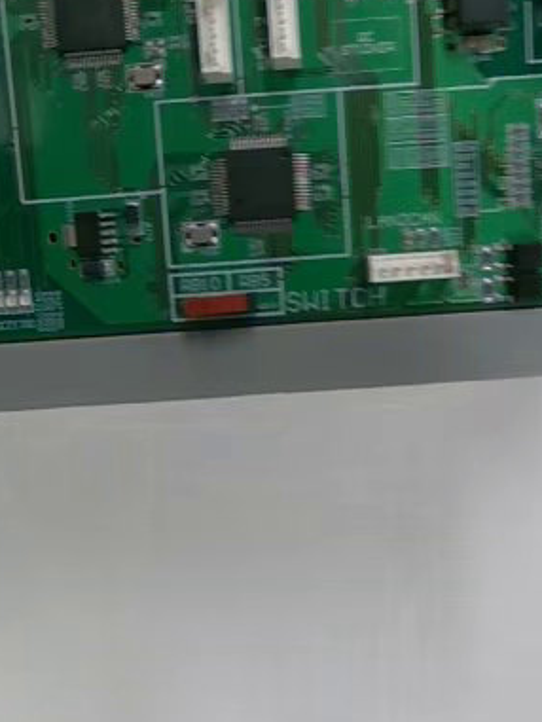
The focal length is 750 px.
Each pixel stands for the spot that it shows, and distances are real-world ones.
distance from point (36, 414) to point (450, 254)?
about 184 mm
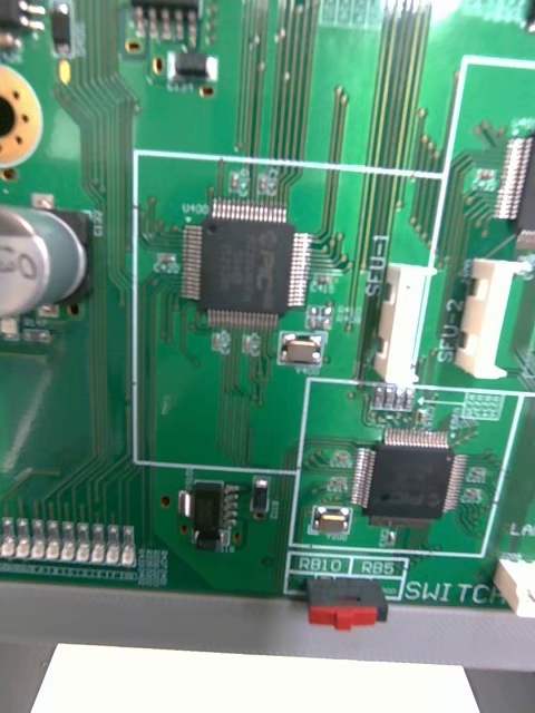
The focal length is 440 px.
distance from point (145, 658) to point (363, 406)?
about 257 mm
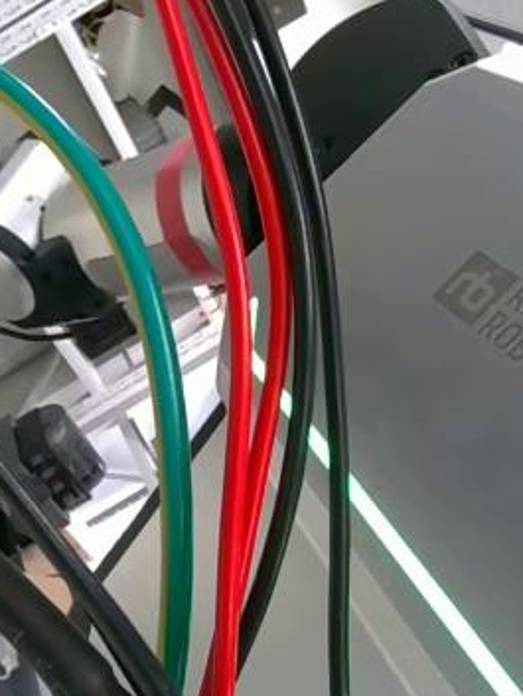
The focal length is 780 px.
distance from point (512, 142) to point (456, 277)?
about 43 mm
